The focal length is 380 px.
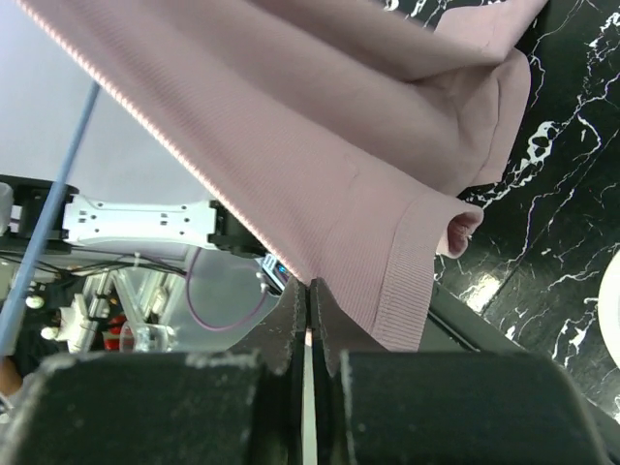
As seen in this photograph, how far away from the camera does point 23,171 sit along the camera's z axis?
0.608 meters

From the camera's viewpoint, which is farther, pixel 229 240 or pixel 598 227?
pixel 229 240

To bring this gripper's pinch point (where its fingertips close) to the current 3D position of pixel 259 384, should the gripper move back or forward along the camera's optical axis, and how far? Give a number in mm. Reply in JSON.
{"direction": "back", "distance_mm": 113}

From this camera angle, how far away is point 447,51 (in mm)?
350

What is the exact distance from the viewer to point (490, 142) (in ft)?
1.321

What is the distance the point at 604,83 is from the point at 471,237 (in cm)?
18.6

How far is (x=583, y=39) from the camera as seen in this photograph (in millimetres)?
367

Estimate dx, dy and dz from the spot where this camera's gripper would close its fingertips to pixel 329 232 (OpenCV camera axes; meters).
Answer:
(0.009, -0.021, 0.022)

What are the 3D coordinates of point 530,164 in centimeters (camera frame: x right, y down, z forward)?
(22.1, -7.4, 38.4)

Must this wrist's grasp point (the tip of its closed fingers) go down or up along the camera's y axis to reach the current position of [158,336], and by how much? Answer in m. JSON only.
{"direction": "down", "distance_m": 0.206}

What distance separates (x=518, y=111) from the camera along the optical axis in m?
0.394

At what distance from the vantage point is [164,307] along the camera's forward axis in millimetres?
915

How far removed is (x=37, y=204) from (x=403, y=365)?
57.2 centimetres

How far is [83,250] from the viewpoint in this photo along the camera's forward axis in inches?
28.23

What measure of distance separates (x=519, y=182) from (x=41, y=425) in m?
0.434

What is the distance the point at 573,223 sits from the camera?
1.147ft

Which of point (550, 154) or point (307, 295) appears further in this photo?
point (550, 154)

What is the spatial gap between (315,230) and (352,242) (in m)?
0.019

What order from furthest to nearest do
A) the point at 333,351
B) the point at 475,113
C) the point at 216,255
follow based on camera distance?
1. the point at 216,255
2. the point at 475,113
3. the point at 333,351

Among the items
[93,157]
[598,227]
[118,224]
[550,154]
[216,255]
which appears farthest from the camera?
[216,255]

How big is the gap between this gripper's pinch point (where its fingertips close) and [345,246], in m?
0.031

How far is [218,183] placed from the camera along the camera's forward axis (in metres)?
0.148

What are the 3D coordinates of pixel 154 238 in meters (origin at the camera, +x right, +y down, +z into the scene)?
(-0.210, 0.003, 0.497)

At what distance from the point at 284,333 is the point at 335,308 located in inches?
0.90

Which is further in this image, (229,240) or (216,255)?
(216,255)

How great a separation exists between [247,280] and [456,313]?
39.2cm

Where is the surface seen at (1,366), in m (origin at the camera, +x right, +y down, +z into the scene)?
(-0.982, 0.409, 1.180)
